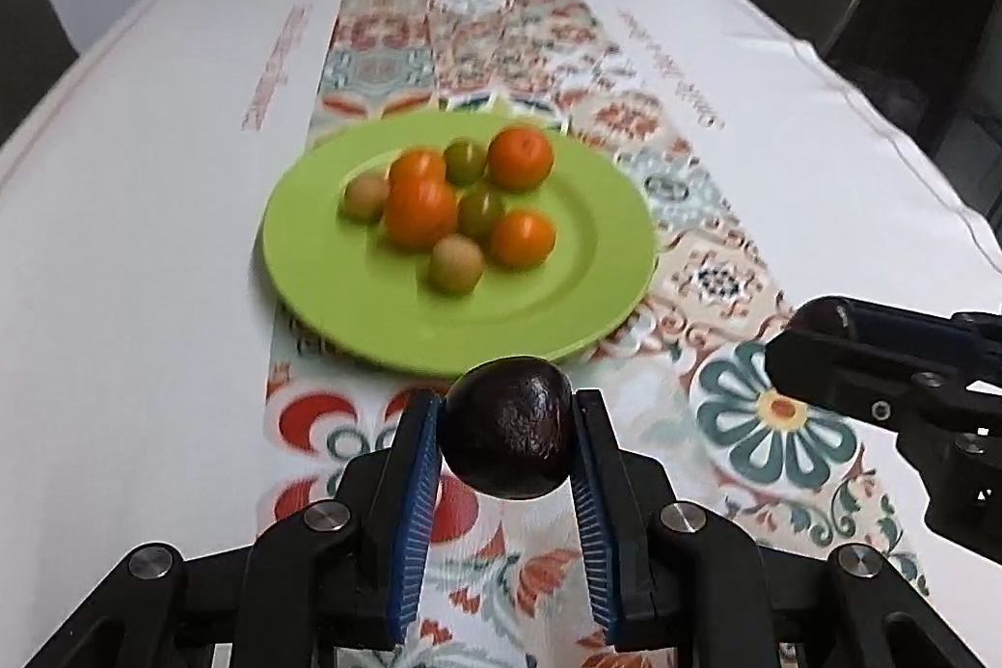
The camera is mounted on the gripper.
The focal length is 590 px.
To grasp the dark round fruit at pixel (x=507, y=425), the gripper must open about 26 millimetres.
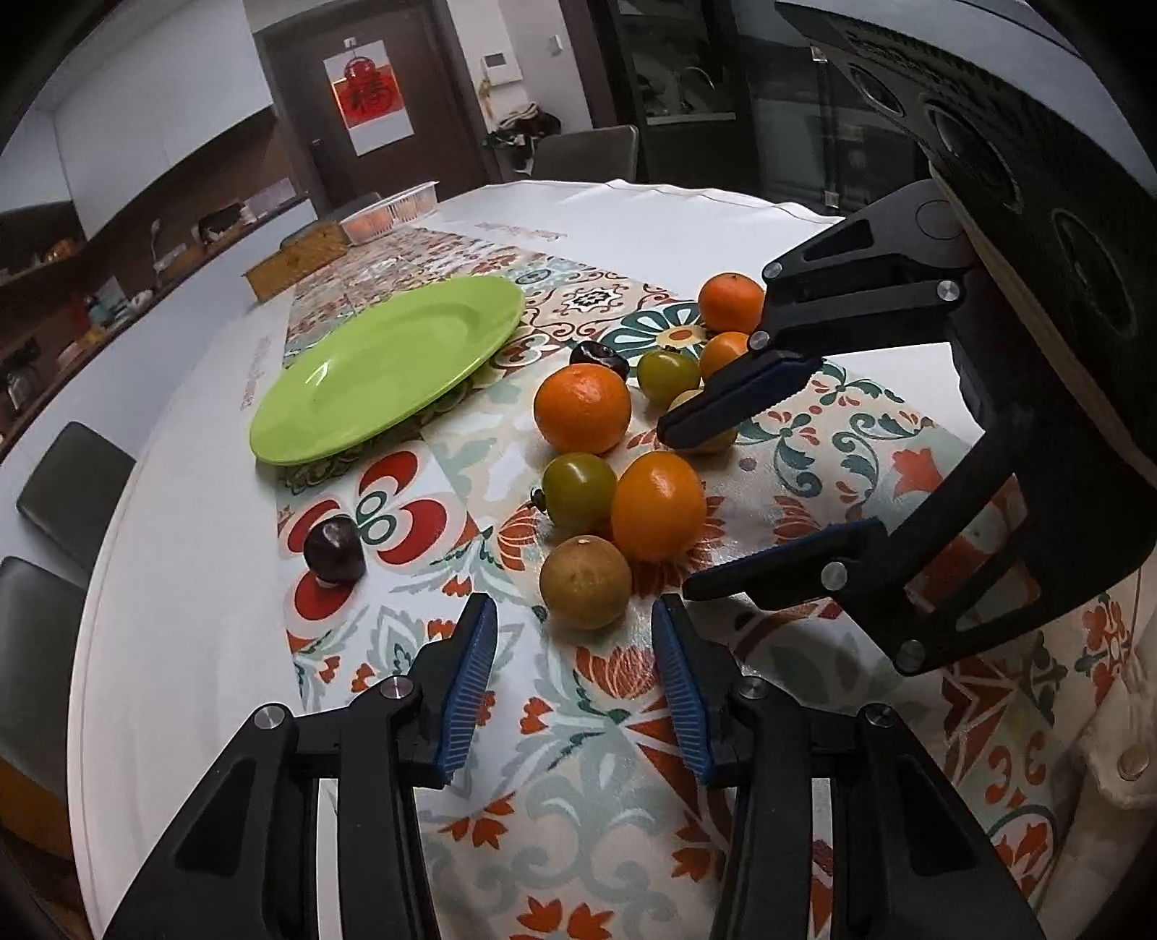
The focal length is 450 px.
To grasp the tan fruit at pixel (x=584, y=579), the gripper must open about 26 millimetres.
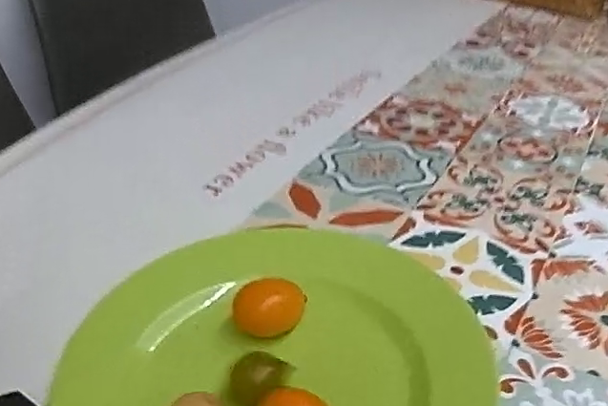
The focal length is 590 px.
To grasp the round orange at pixel (x=266, y=306), the gripper must open about 38 millimetres.
